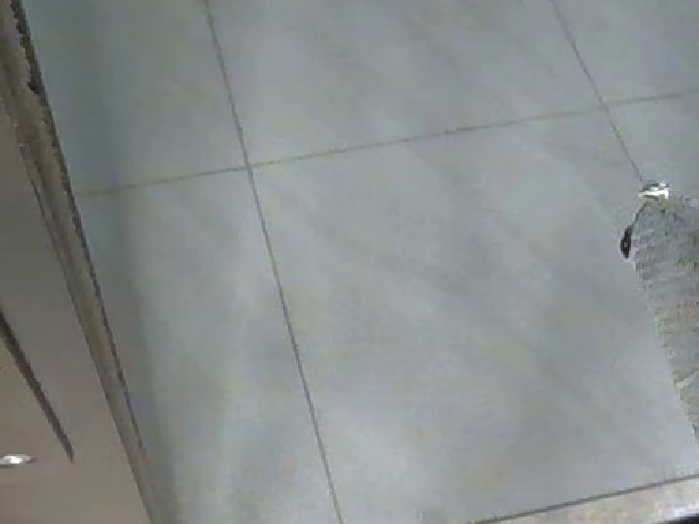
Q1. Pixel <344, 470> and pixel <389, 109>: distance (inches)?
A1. 24 in.

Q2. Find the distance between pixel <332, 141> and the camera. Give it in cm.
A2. 149 cm.

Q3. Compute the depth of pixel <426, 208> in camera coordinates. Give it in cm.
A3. 146 cm.

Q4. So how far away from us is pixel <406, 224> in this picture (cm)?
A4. 144 cm.

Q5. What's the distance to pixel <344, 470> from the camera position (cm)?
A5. 128 cm.

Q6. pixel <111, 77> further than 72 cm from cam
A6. Yes.

